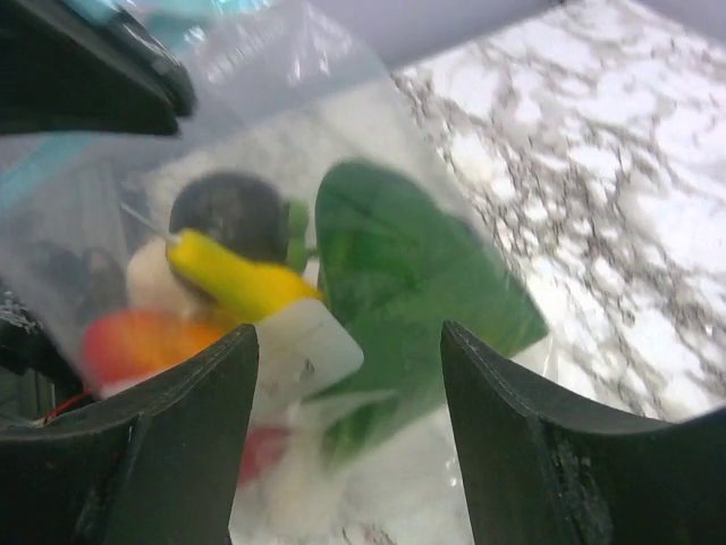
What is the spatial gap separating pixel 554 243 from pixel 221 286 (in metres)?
0.347

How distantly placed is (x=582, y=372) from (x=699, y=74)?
418mm

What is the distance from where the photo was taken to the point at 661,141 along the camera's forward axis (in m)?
0.466

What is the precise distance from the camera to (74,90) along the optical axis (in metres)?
0.105

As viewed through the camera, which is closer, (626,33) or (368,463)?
(368,463)

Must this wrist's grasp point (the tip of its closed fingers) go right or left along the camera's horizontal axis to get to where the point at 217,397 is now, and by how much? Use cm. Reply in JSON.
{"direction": "left", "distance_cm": 3.0}

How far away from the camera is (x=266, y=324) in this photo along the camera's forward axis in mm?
158

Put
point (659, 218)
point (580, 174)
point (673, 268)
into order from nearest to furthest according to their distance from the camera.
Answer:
1. point (673, 268)
2. point (659, 218)
3. point (580, 174)

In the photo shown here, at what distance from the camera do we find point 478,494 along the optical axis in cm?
10.2

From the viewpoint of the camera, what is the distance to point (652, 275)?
38.3 centimetres

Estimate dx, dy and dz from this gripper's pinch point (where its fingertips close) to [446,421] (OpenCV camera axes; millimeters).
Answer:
(67, 92, 190)

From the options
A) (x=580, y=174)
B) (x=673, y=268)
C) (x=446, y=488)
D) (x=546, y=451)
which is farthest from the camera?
(x=580, y=174)

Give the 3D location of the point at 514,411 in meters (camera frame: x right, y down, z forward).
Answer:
(0.026, 0.024, 0.077)

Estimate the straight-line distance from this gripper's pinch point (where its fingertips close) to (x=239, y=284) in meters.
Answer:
0.041

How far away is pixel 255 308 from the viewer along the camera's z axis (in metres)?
0.156

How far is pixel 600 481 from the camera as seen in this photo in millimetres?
52

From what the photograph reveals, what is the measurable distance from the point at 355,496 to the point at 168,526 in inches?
10.45

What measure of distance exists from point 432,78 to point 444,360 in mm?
521

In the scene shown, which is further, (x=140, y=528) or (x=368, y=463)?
(x=368, y=463)

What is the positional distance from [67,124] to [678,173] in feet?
1.680

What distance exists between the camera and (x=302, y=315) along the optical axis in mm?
161

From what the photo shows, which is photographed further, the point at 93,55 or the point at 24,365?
the point at 24,365

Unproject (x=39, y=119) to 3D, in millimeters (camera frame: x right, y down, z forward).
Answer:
(-84, -40, 113)

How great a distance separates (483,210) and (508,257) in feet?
0.198

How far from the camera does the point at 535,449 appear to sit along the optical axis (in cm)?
6.7

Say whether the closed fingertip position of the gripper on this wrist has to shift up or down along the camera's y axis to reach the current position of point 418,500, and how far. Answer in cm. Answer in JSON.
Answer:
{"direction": "down", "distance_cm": 13.9}

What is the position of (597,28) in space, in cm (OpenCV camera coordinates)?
(31.0, -33.0, 59.1)
